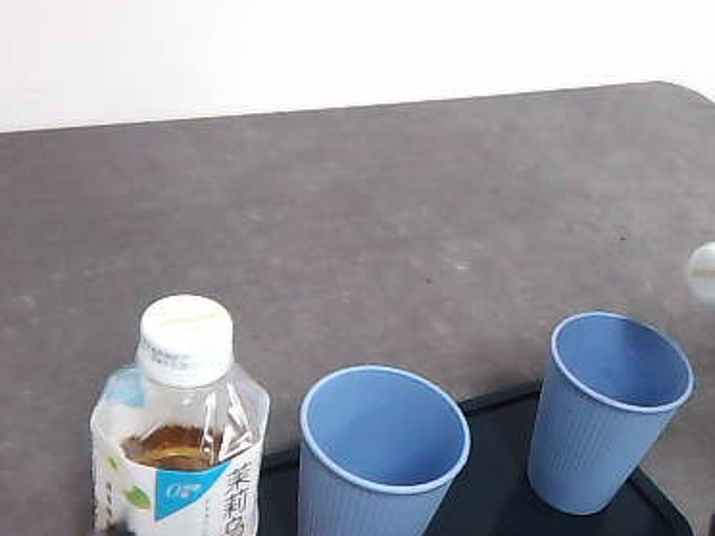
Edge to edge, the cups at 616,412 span 7.5 cm.
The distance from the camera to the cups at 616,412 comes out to 47.5 cm.
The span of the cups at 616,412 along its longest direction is 12.3 cm.
